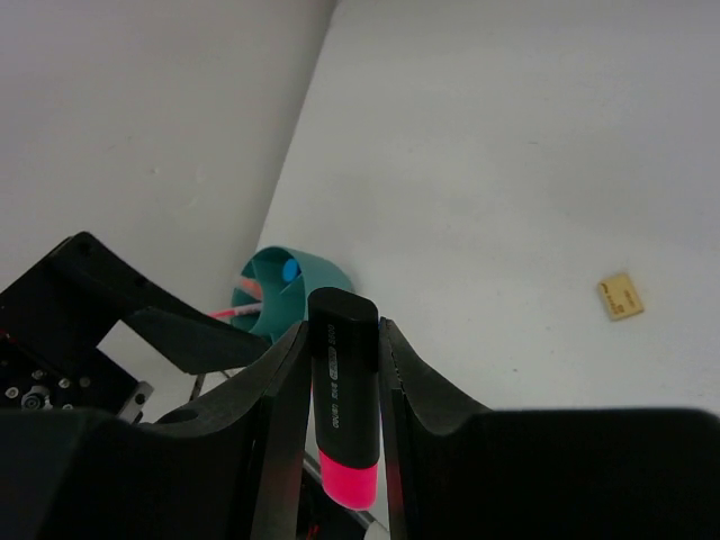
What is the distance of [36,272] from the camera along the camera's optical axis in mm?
216

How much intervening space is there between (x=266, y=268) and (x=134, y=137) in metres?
0.26

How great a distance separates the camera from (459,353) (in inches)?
17.41

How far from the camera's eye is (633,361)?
1.116ft

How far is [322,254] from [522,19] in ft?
1.17

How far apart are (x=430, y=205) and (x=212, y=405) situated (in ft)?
1.44

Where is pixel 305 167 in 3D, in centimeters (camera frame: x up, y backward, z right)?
(15.8, -66.1, -8.4)

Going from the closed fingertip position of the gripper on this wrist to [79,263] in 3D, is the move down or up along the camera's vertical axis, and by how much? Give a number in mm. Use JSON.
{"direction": "up", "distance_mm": 24}

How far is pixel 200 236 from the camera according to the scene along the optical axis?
68.9 cm

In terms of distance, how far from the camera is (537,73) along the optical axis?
432 millimetres

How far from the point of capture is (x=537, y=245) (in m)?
0.41

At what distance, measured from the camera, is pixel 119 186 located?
0.59 metres

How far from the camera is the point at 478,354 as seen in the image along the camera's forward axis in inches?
16.85

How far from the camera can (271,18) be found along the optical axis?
2.150 feet

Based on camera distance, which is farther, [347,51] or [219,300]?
[219,300]

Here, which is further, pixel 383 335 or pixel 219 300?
pixel 219 300

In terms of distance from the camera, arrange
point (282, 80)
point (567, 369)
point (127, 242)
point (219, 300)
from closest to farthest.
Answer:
point (567, 369) < point (127, 242) < point (282, 80) < point (219, 300)

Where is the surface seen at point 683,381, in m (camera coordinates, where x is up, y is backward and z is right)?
(-0.079, -0.318, 0.232)

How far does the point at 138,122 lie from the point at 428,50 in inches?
15.18

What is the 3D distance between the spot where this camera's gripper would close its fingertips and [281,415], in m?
0.06

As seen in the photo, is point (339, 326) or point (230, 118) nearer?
point (339, 326)

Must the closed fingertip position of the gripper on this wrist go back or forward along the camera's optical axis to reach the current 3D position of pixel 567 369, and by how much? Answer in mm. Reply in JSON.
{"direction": "forward", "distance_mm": 223}

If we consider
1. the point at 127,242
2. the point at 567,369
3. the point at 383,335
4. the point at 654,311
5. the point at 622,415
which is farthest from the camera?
the point at 127,242

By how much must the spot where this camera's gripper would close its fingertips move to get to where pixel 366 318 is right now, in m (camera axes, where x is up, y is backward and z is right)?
(0.005, 0.013, 0.006)

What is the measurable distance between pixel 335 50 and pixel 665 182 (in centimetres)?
49.2

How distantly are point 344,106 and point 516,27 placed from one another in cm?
24.9

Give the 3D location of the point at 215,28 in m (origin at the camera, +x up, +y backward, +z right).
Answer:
(0.339, -0.610, -0.203)
